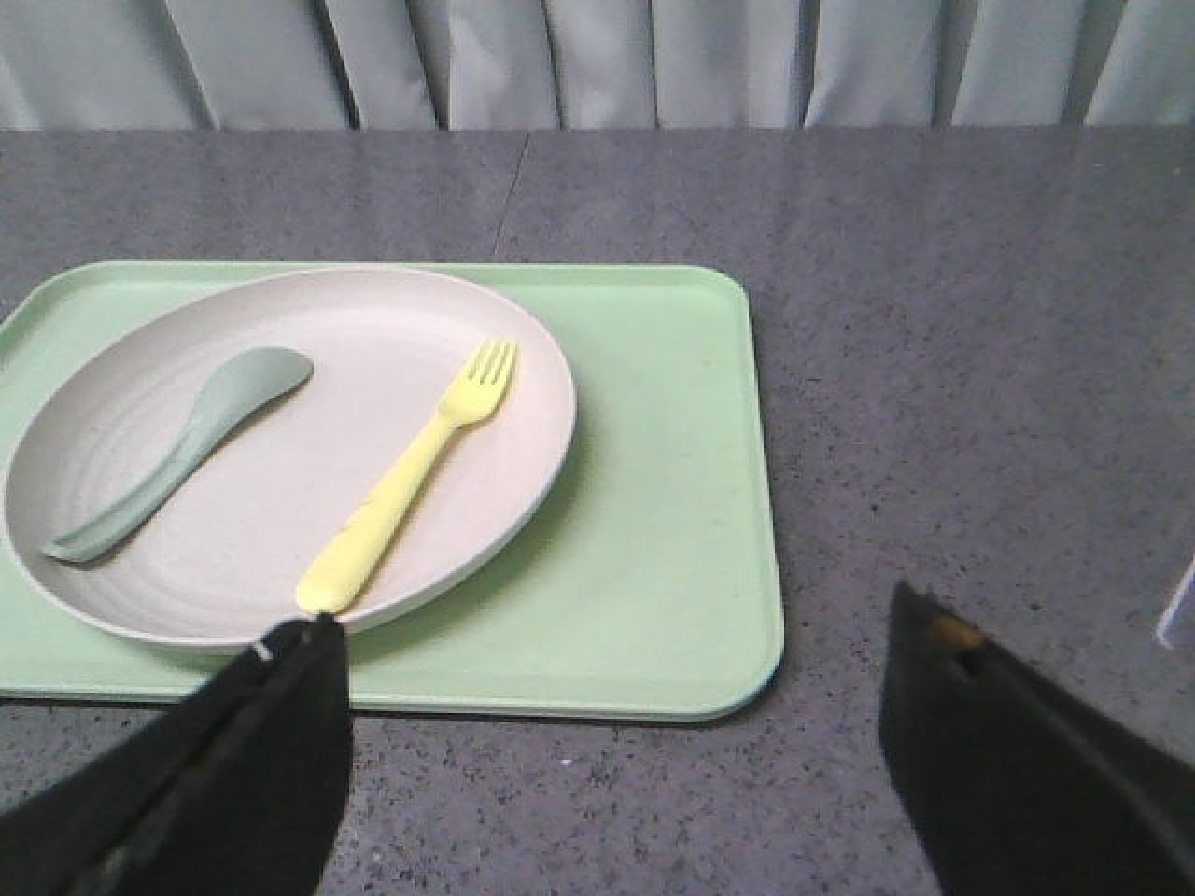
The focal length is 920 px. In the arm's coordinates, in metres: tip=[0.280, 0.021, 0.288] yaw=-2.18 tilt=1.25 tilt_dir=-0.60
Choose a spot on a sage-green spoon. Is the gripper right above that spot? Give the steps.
Sage-green spoon: at (258, 374)
Going straight down, the gripper lands: below the image
Offset right in the image ≈ -0.164 m
Offset up in the image ≈ 0.270 m
Image right, in the arm's axes = (cos(yaw), sin(yaw)) = (cos(-2.18), sin(-2.18)) = (-0.572, -0.820)
Image up, in the arm's axes = (-sin(yaw), cos(yaw)) = (0.820, -0.572)
Move = offset right × image right + offset up × image up = -0.164 × (-0.572, -0.820) + 0.270 × (0.820, -0.572) = (0.315, -0.020) m
Target = tip + move = (0.280, 0.021) + (0.315, -0.020) = (0.595, 0.001) m
Length of the move = √(0.315² + (-0.020)²) = 0.316 m
Lined up (within 0.02 m)? 0.316 ≥ 0.02, so no
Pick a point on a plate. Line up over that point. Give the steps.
Plate: at (210, 570)
Going straight down, the gripper lands: below the image
Offset right in the image ≈ -0.162 m
Offset up in the image ≈ 0.171 m
Image right, in the arm's axes = (cos(yaw), sin(yaw)) = (cos(-2.18), sin(-2.18)) = (-0.572, -0.820)
Image up, in the arm's axes = (-sin(yaw), cos(yaw)) = (0.820, -0.572)
Move = offset right × image right + offset up × image up = -0.162 × (-0.572, -0.820) + 0.171 × (0.820, -0.572) = (0.233, 0.035) m
Target = tip + move = (0.280, 0.021) + (0.233, 0.035) = (0.513, 0.056) m
Length of the move = √(0.233² + 0.035²) = 0.236 m
Already lined up (within 0.02 m)? 0.236 ≥ 0.02, so no
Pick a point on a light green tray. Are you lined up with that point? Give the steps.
Light green tray: at (632, 602)
Going straight down, the gripper lands: below the image
Offset right in the image ≈ -0.001 m
Offset up in the image ≈ 0.150 m
Image right, in the arm's axes = (cos(yaw), sin(yaw)) = (cos(-2.18), sin(-2.18)) = (-0.572, -0.820)
Image up, in the arm's axes = (-sin(yaw), cos(yaw)) = (0.820, -0.572)
Move = offset right × image right + offset up × image up = -0.001 × (-0.572, -0.820) + 0.150 × (0.820, -0.572) = (0.124, -0.085) m
Target = tip + move = (0.280, 0.021) + (0.124, -0.085) = (0.404, -0.064) m
Length of the move = √(0.124² + (-0.085)²) = 0.150 m
Lined up (within 0.02 m)? 0.150 ≥ 0.02, so no
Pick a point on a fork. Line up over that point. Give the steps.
Fork: at (333, 579)
Going straight down, the gripper lands: below the image
Offset right in the image ≈ -0.109 m
Offset up in the image ≈ 0.157 m
Image right, in the arm's axes = (cos(yaw), sin(yaw)) = (cos(-2.18), sin(-2.18)) = (-0.572, -0.820)
Image up, in the arm's axes = (-sin(yaw), cos(yaw)) = (0.820, -0.572)
Move = offset right × image right + offset up × image up = -0.109 × (-0.572, -0.820) + 0.157 × (0.820, -0.572) = (0.191, 0.000) m
Target = tip + move = (0.280, 0.021) + (0.191, 0.000) = (0.471, 0.021) m
Length of the move = √(0.191² + 0.000²) = 0.191 m
Already lined up (within 0.02 m)? 0.191 ≥ 0.02, so no
